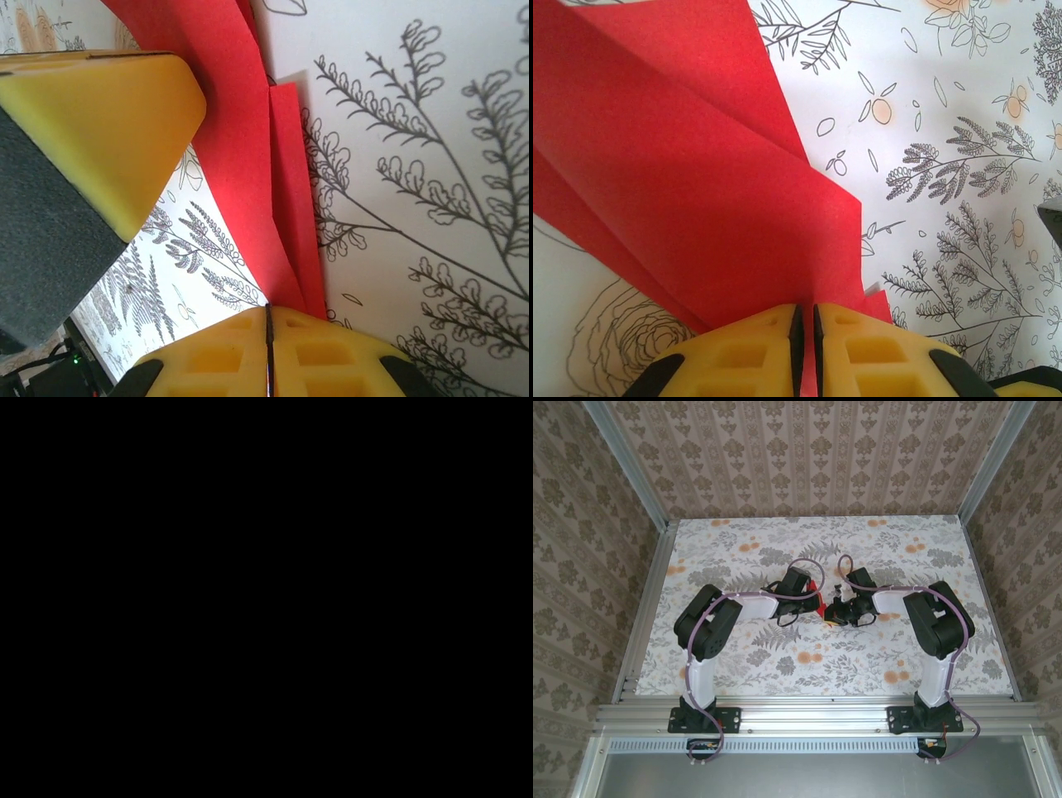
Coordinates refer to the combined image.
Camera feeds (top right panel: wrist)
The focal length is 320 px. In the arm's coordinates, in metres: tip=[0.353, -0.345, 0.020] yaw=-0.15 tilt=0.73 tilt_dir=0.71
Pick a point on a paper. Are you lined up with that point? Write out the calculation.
Paper: at (698, 165)
Spot straight below the gripper: (806, 317)
Gap right in the picture: about -0.032 m
Gap up in the picture: about 0.042 m
Picture right, in the arm's axes = (cos(yaw), sin(yaw)) = (cos(-0.15), sin(-0.15)) = (0.989, -0.149)
Picture up, in the arm's axes = (-sin(yaw), cos(yaw)) = (0.149, 0.989)
Move = gap right * picture right + gap up * picture up = -0.032 * (0.989, -0.149) + 0.042 * (0.149, 0.989) = (-0.025, 0.046) m
Target = tip + move = (0.353, -0.345) + (-0.025, 0.046) = (0.328, -0.299) m
Distance to move = sqrt((-0.025)^2 + 0.046^2) = 0.052 m
Lined up (within 0.02 m)? 0.052 >= 0.02, so no
